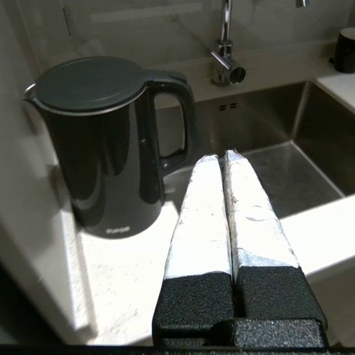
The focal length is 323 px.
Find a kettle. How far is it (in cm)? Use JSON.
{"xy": [103, 148], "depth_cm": 38.0}
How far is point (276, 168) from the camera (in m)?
0.946
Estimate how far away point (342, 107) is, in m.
0.809
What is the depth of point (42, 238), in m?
0.316
